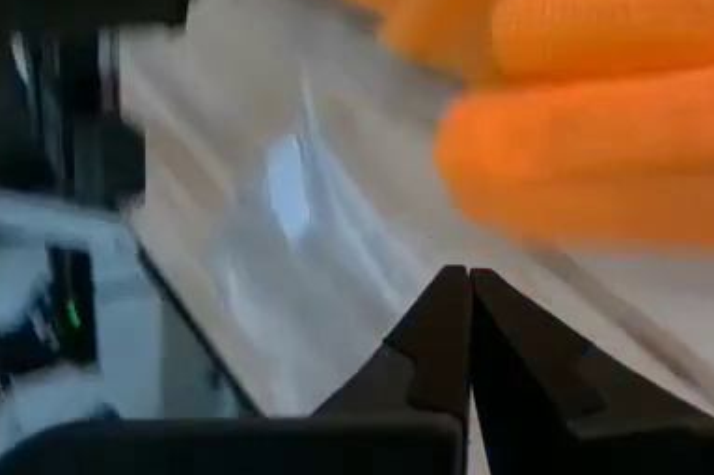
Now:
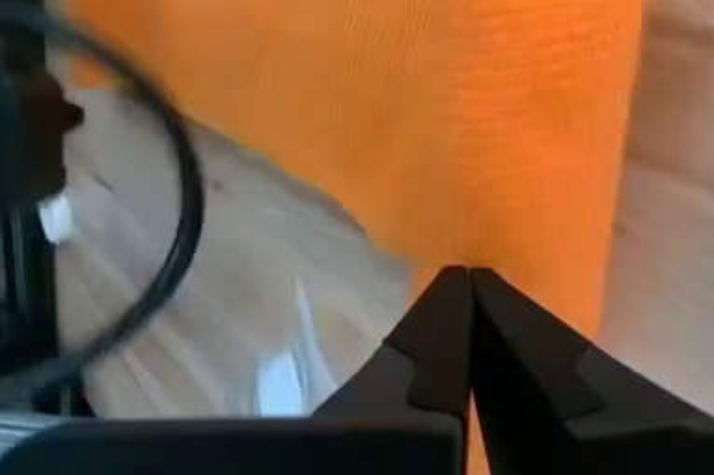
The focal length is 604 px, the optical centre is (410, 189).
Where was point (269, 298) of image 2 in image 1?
[278, 100]
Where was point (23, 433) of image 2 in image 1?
[57, 229]
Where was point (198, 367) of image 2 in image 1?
[214, 167]
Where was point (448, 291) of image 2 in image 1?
on the gripper
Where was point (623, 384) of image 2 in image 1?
on the gripper
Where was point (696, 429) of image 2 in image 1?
on the gripper
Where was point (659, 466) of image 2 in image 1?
on the gripper
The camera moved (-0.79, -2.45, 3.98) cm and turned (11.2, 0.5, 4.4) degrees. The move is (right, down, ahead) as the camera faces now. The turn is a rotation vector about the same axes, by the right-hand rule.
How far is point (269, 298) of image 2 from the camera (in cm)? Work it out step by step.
Same point in image 1: (278, 100)
Lens distortion: small
Corrected for the turn = (278, 100) rotated by (-11.2, -0.5, -4.4) degrees = (272, 229)
Parallax in y = 229 - 298 = -69 px
Pixels from centre = 229 - 189 = 40 px
Depth = (focal length * move down - pixels from centre * move ahead) / parallax = (604 * (-2.45) - 40 * 3.98) / (-69) = (-1479.8 - 159.2) / (-69) = -1639 / (-69) = 23.8 cm
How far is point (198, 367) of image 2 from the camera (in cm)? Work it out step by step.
Same point in image 1: (214, 167)
Lens distortion: small
Corrected for the turn = (214, 167) rotated by (-11.2, -0.5, -4.4) degrees = (209, 302)
Parallax in y = 302 - 367 = -65 px
Pixels from centre = 302 - 189 = 113 px
Depth = (focal length * move down - pixels from centre * move ahead) / parallax = (604 * (-2.45) - 113 * 3.98) / (-65) = (-1479.8 - 449.74) / (-65) = -1929.54 / (-65) = 29.7 cm
